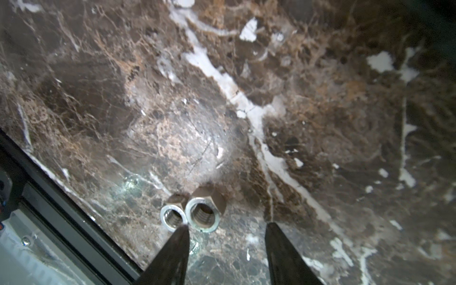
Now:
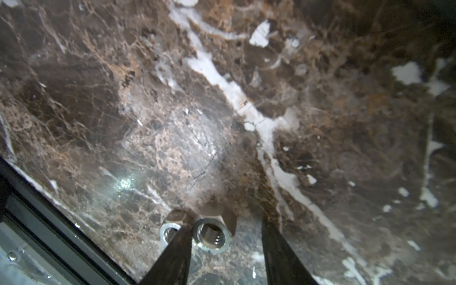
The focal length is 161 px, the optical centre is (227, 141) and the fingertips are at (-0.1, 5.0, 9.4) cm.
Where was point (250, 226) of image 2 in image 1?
[244, 209]
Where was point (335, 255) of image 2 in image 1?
[323, 236]
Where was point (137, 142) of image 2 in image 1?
[141, 131]
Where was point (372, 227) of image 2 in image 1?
[356, 208]
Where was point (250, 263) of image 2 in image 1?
[244, 245]
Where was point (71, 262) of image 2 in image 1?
[79, 247]
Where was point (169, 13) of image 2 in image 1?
[169, 13]
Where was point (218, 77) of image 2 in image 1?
[213, 69]
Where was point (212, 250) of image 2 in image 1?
[206, 231]
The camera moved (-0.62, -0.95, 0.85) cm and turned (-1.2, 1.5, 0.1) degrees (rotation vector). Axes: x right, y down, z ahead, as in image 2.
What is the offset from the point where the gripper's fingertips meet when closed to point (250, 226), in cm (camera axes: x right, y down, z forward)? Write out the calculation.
In image 1: (244, 209)
Lens distortion: small
Without the rotation = (244, 209) rotated by (1.2, -1.5, -0.1) degrees = (240, 205)
Parallax in y = 205 - 226 = -21 px
Pixels from centre = 205 - 141 = 64 px
Depth = (focal length × move down - pixels from centre × move ahead) / parallax = (161 × (-0.95) - 64 × 0.85) / (-21) = (-152.95 - 54.4) / (-21) = -207.35 / (-21) = 9.9 cm
Right of the camera ≈ 1.4 cm
Down from the camera ≈ 4.9 cm
Offset = (right, down, depth) - fingertips = (1.4, 4.9, 9.9) - (-0.1, 5.0, 9.4) = (1.5, -0.1, 0.5) cm
Between the fingers? yes
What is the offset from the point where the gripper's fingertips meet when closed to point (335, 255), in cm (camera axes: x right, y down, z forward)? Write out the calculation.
In image 1: (323, 236)
Lens distortion: small
Without the rotation = (323, 236) rotated by (1.2, -1.5, -0.1) degrees = (316, 230)
Parallax in y = 230 - 255 = -25 px
Pixels from centre = 230 - 141 = 89 px
Depth = (focal length × move down - pixels from centre × move ahead) / parallax = (161 × (-0.95) - 89 × 0.85) / (-25) = (-152.95 - 75.65) / (-25) = -228.6 / (-25) = 9.1 cm
Right of the camera ≈ 6.1 cm
Down from the camera ≈ 6.1 cm
Offset = (right, down, depth) - fingertips = (6.1, 6.1, 9.1) - (-0.1, 5.0, 9.4) = (6.2, 1.1, -0.3) cm
Between the fingers? no
